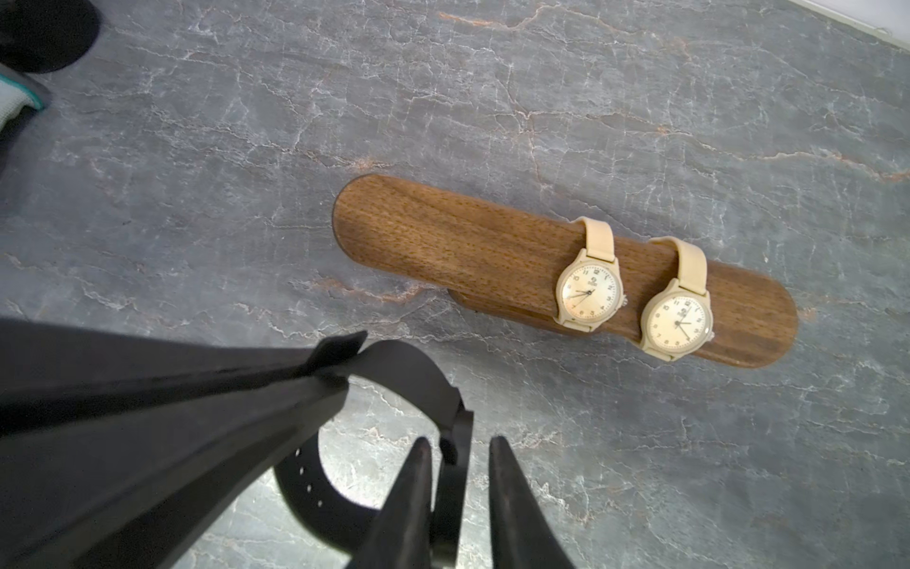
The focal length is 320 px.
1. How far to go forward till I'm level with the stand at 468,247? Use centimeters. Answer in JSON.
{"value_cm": 9.7}
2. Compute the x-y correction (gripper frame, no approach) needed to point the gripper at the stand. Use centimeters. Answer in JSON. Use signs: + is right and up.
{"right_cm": 0.5, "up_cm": 2.5}
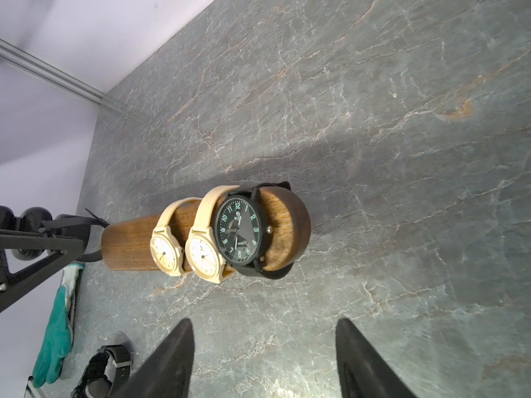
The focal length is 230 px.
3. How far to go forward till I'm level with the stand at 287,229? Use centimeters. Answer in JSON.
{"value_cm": 5.0}
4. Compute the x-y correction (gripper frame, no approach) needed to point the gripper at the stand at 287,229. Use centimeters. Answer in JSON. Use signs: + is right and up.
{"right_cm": 1.4, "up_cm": 1.5}
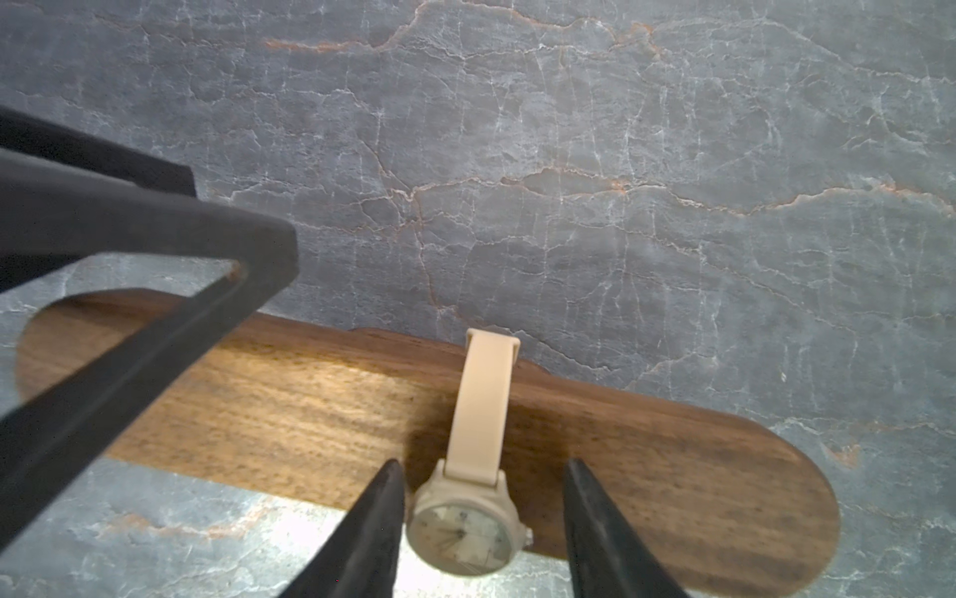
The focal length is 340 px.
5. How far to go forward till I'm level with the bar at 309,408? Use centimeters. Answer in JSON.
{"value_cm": 1.0}
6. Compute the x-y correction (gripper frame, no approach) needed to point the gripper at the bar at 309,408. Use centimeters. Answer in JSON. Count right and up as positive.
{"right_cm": -5.1, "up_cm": 1.5}
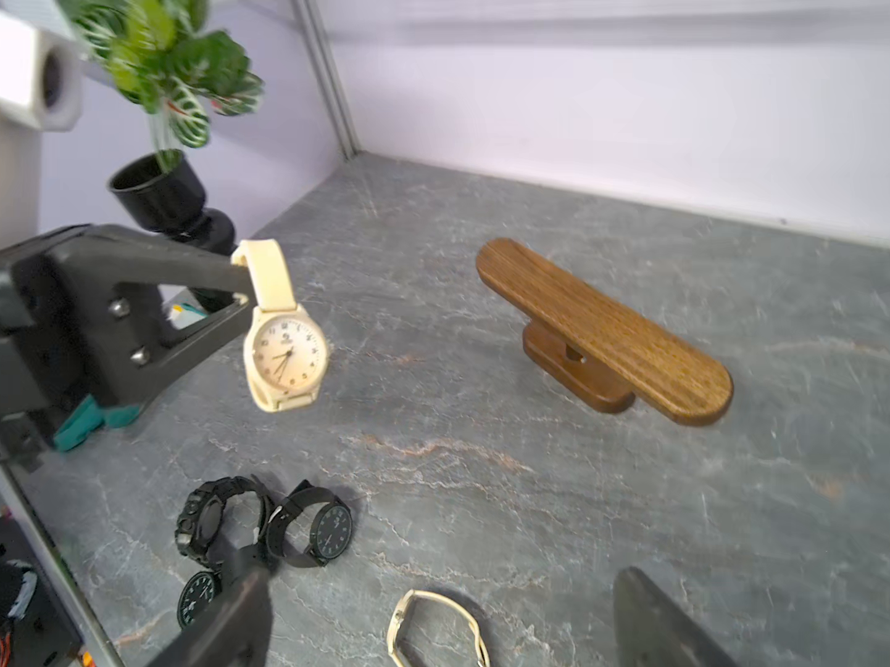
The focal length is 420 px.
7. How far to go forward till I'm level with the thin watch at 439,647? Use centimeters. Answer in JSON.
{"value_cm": 11.8}
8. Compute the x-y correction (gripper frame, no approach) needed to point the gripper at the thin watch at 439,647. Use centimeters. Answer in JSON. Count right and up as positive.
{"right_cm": -0.1, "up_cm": -21.7}
